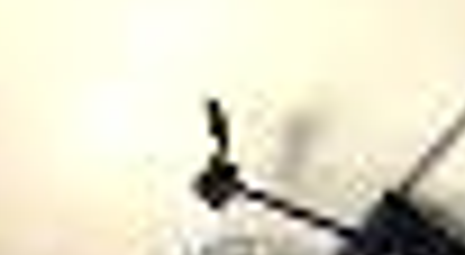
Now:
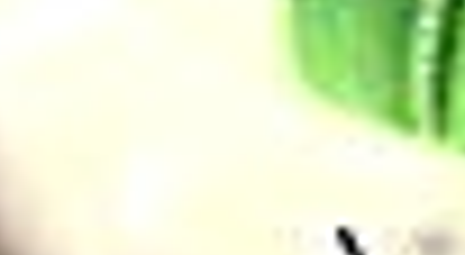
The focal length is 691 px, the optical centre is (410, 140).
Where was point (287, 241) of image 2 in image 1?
[123, 104]
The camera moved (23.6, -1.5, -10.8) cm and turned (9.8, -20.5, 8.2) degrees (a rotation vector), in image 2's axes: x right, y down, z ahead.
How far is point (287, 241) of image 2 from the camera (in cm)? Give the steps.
Same point in image 1: (123, 104)
Lens distortion: too large to triangulate
Depth ≈ 169.9 cm
